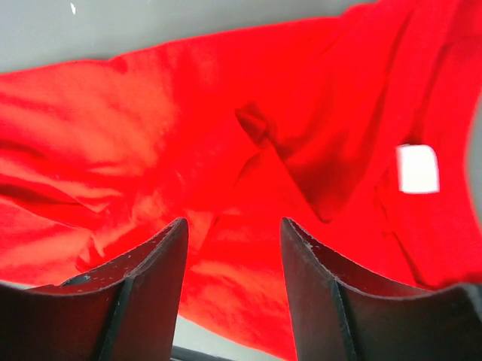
[request] Estimate the distance between the fingertips and the red cloth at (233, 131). Give it in metres.
[reply] Roughly 0.070 m.
